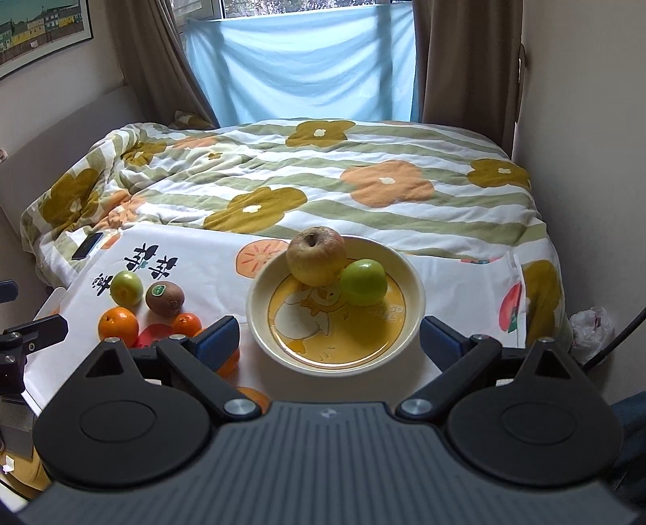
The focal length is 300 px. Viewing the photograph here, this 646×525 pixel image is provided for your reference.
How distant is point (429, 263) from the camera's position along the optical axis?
39.9cm

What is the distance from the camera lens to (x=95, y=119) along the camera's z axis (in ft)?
3.756

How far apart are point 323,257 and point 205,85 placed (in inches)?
68.11

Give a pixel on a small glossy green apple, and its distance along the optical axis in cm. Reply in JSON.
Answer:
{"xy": [363, 281], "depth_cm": 31.8}

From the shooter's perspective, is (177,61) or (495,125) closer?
(495,125)

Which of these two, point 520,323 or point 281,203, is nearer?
point 520,323

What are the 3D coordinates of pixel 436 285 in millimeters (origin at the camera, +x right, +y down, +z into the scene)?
(141, 47, 367)

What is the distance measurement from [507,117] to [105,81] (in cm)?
218.7

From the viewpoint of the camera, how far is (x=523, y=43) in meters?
0.869

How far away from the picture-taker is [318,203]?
2.669 feet

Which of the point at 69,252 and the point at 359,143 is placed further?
the point at 359,143

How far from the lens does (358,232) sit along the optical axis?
28.92 inches

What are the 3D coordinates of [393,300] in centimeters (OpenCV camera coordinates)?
(8.0, 6.1, 34.8)

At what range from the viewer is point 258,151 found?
1.163 meters

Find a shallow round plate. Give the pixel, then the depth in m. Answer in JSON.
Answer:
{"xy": [416, 282], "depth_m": 0.331}

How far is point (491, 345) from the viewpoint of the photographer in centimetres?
8.2

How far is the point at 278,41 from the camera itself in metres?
1.317

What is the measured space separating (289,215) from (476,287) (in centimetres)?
53.2

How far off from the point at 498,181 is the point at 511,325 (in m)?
0.719
